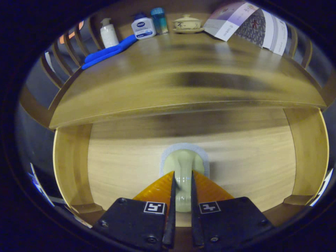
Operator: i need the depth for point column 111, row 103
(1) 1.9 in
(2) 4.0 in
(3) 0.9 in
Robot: 2
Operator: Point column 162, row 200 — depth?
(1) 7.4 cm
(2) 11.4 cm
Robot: 1
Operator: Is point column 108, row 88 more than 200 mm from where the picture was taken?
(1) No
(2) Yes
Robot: 1
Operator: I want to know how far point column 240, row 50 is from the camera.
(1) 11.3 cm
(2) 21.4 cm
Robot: 1
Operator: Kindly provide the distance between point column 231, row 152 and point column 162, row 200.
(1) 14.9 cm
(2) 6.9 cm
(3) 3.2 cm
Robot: 1
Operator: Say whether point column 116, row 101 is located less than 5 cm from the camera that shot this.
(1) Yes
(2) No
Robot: 2
